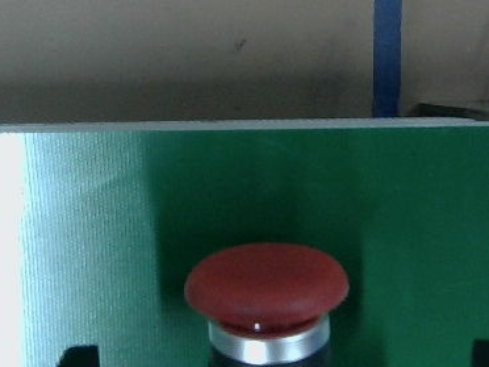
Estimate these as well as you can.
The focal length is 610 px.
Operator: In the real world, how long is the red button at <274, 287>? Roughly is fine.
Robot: close to 4 cm
